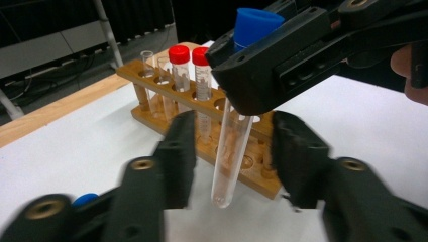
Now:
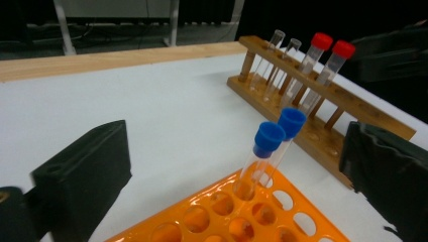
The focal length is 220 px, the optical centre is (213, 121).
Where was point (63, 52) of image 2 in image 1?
[9, 116]
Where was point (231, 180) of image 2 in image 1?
out of view
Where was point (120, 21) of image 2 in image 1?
[60, 62]
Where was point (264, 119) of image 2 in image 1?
hidden
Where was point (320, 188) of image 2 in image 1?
[237, 211]
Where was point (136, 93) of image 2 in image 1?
[24, 171]
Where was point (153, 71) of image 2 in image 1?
[48, 133]
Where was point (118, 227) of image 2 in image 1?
out of view
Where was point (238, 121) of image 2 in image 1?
hidden
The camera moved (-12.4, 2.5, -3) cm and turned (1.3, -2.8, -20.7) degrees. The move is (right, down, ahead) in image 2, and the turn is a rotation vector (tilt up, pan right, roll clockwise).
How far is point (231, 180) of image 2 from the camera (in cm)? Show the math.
Match in image 1: out of view, so can't triangulate
Depth: about 17.7 cm
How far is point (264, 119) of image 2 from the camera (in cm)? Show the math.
Match in image 1: hidden, so can't triangulate
Depth: about 32.9 cm
